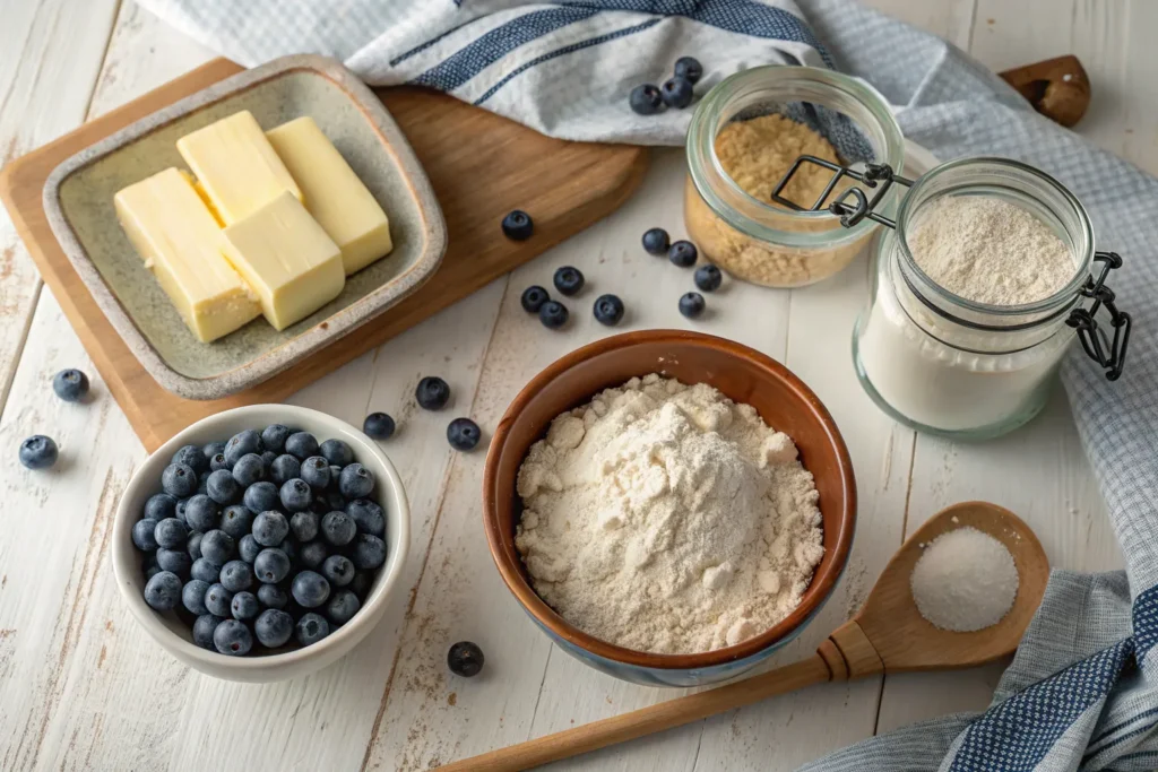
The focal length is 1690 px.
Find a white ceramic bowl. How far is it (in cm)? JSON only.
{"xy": [293, 658], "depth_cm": 65.5}
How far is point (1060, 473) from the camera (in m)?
0.759
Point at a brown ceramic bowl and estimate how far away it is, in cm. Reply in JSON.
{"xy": [688, 369], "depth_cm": 72.0}
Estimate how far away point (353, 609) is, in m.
0.671
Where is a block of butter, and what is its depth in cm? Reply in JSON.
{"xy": [186, 252], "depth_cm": 75.1}
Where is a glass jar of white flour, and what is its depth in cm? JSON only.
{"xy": [1001, 308], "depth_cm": 66.0}
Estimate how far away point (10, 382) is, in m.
0.770
